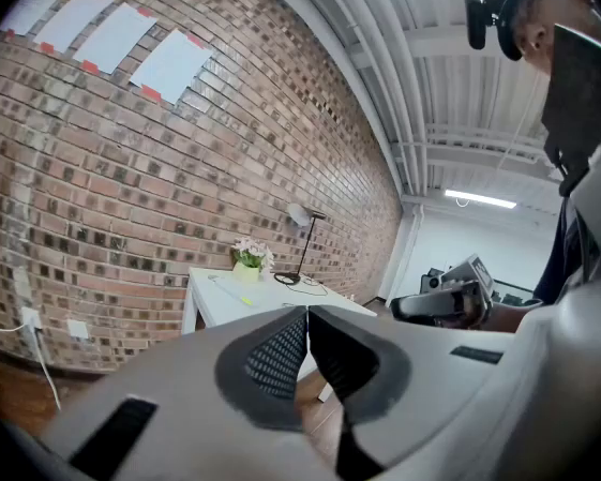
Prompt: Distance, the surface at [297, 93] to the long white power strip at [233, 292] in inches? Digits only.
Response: 42.1

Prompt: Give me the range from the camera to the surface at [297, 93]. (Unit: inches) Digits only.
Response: 27.6

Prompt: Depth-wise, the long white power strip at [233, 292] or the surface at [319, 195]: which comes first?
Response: long white power strip at [233, 292]

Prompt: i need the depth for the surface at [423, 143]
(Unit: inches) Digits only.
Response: 54.5

